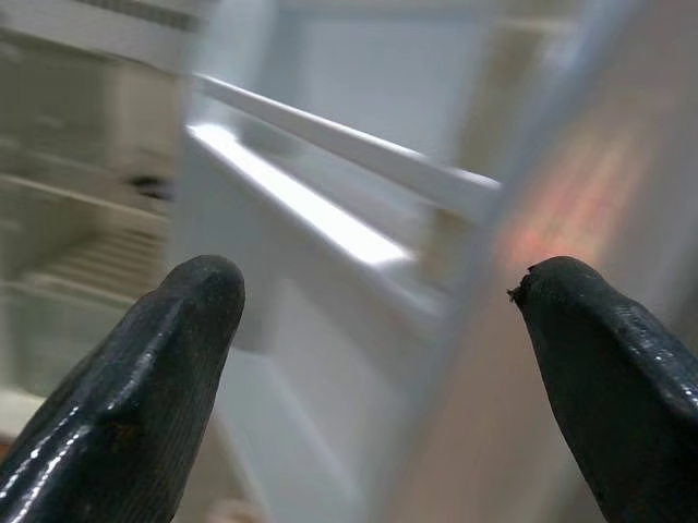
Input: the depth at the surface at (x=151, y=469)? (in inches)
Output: The camera is 2.4 inches from the surface at (x=151, y=469).
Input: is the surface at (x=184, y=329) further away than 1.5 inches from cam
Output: yes
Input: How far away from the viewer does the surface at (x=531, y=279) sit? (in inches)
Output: Looks like 3.8 inches.
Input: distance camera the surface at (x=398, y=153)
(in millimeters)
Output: Around 173 millimeters.
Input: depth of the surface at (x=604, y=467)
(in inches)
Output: About 2.8 inches from the camera.
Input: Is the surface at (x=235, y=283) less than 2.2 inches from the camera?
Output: no
